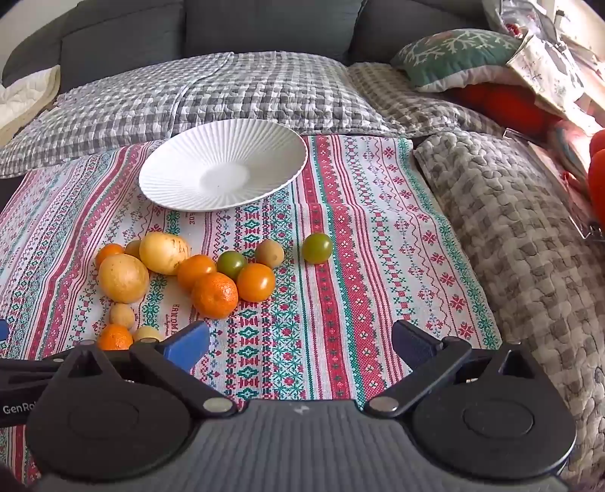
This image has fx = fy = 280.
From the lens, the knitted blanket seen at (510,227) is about 250 mm away.
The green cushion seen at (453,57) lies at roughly 377 mm from the camera.
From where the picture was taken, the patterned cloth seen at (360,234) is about 294 mm away.
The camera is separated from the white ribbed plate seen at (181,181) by 331 mm.
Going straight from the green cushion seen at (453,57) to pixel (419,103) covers 136 mm.
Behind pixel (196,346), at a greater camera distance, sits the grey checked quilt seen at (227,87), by 339 mm.
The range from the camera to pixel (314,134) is 411 mm.
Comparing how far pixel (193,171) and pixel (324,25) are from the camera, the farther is pixel (324,25).
